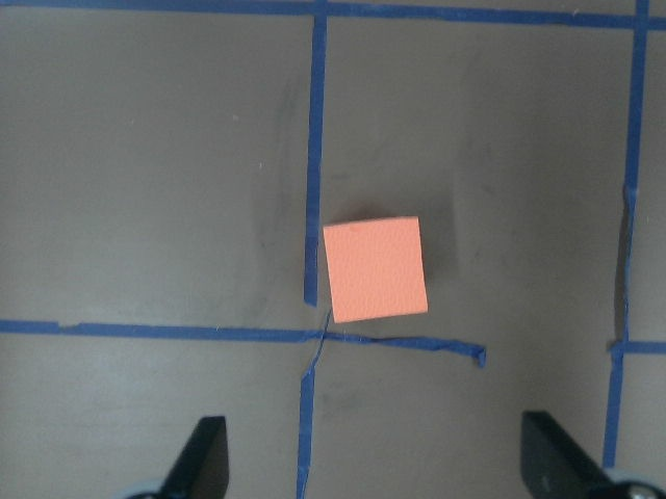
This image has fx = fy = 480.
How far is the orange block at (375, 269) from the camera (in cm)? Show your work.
Real span: about 5.9 cm
Edge pixels: (370, 221), (381, 316)
Span in pixels = sqrt((381 - 370)^2 + (316 - 221)^2) = 96 px
Depth = focal length * real span / span in pixels = 480 * 5.9 / 96 = 29.5 cm
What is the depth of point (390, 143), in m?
0.351
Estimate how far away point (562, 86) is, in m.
0.348
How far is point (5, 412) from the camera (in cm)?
36.5
